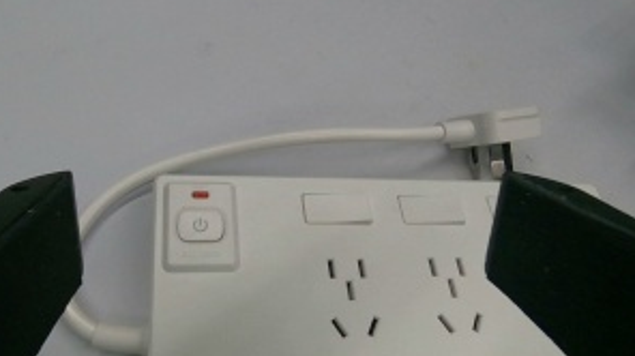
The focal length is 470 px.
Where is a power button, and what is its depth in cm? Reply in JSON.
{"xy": [200, 224], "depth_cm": 18.3}
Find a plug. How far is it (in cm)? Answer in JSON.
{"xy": [485, 131], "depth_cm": 22.8}
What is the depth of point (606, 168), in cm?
27.1
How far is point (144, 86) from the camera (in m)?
0.244
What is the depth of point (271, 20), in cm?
28.3
